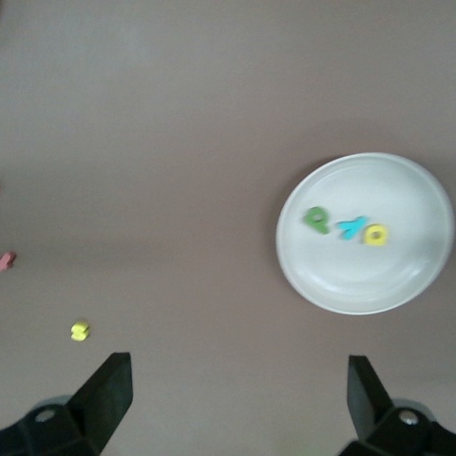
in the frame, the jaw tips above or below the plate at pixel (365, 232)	below
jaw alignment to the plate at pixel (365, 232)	13.0 cm right, then 2.5 cm up
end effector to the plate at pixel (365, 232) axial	27.8 cm
